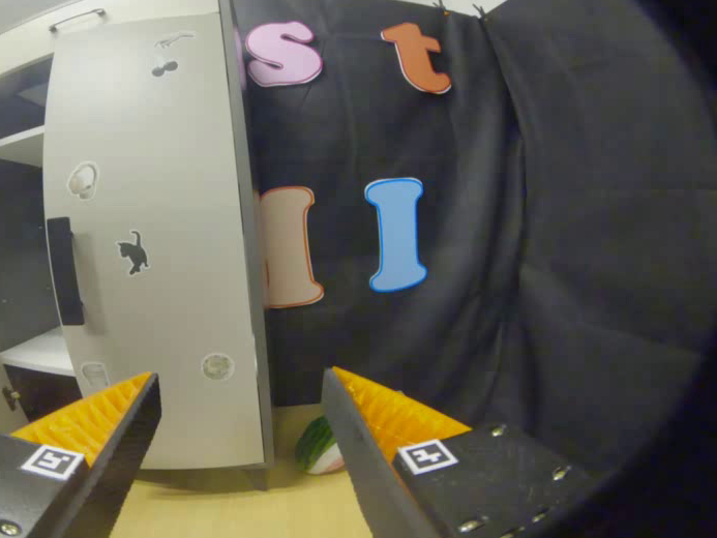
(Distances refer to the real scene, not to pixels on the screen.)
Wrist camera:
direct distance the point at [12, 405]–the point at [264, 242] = 70 cm.
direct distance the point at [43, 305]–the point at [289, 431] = 70 cm.
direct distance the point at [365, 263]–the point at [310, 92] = 51 cm.
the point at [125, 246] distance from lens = 34 cm.
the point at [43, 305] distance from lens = 47 cm.
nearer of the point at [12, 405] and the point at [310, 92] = The point at [12, 405].
